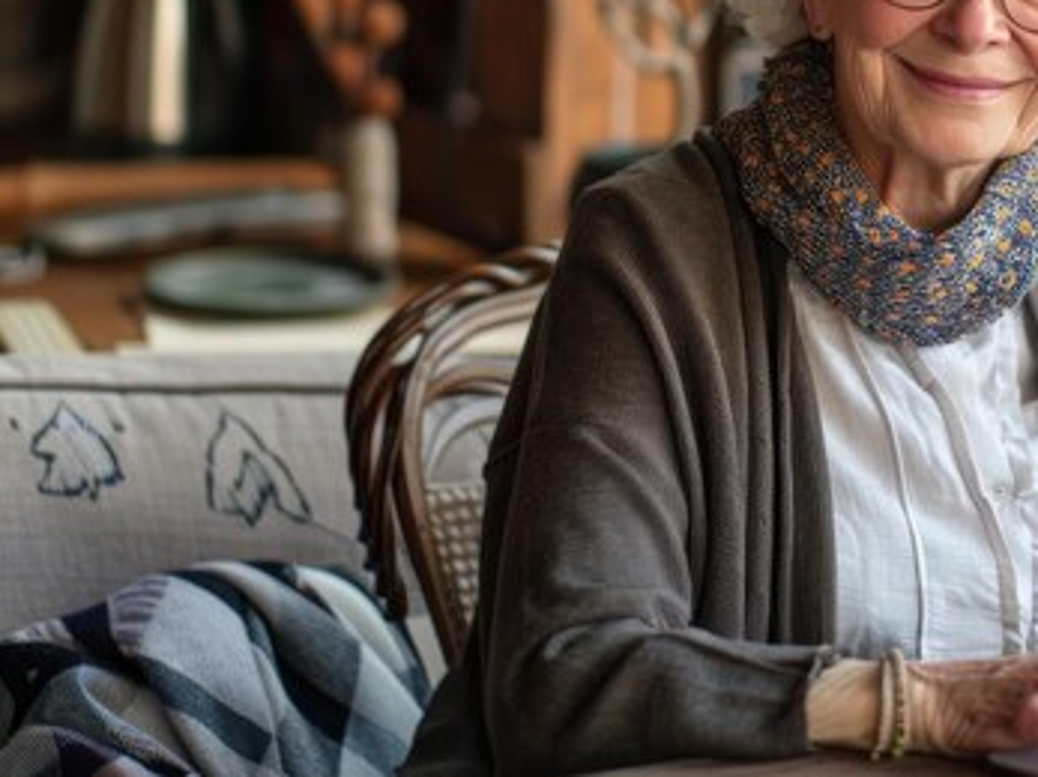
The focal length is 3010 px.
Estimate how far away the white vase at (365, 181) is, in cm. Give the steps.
Opposite edges: (370, 114), (370, 262)
Real span ≈ 17.0 cm
Span in the image = 262 - 114 = 148 px
Distance = focal length * real span / span in the image = 3010 * 17.0 / 148 = 345.7 cm
